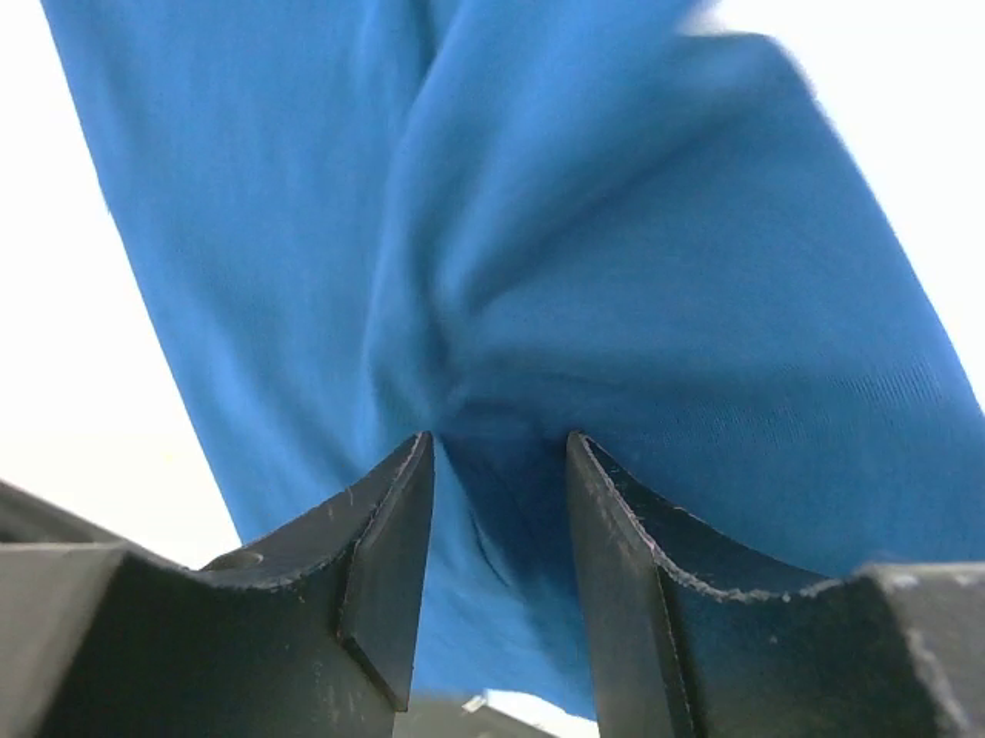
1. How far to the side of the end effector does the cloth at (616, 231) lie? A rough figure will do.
Estimate: 1 inch to the right.
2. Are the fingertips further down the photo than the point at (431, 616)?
No.
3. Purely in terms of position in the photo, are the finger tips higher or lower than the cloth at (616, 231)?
In the photo, the finger tips appear lower than the cloth at (616, 231).
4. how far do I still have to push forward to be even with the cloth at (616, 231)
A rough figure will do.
Roughly 1 inch ahead of the tips.
